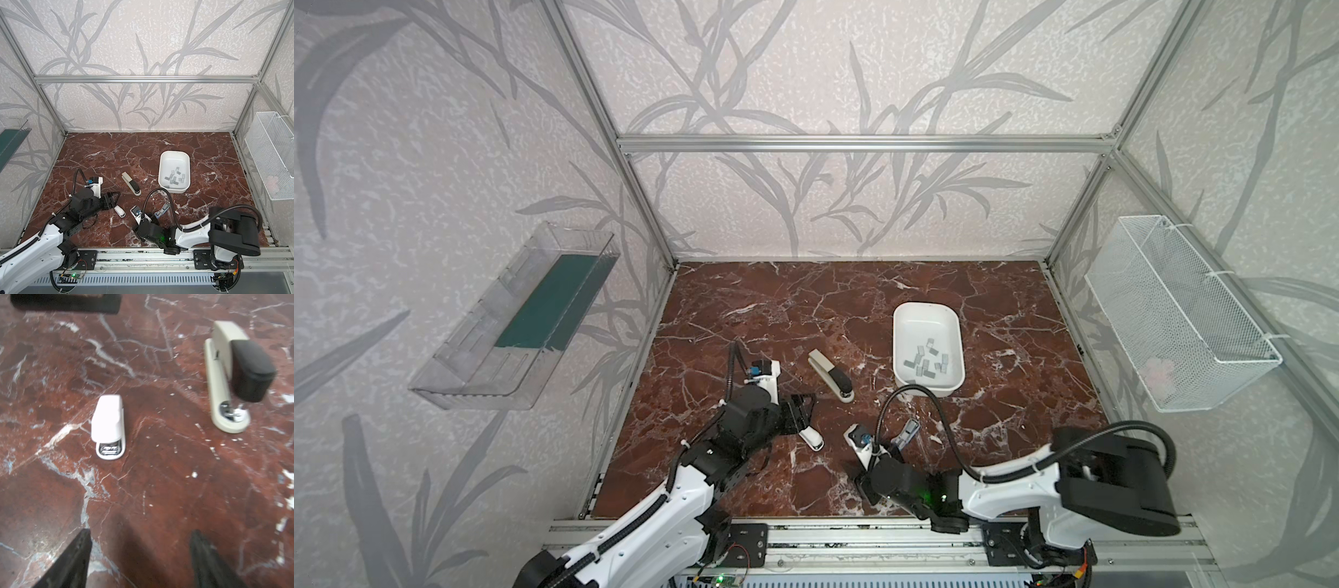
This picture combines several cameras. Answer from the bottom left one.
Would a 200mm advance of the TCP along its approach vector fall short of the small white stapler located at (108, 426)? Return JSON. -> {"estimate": false}
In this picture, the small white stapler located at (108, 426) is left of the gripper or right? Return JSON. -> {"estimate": "left"}
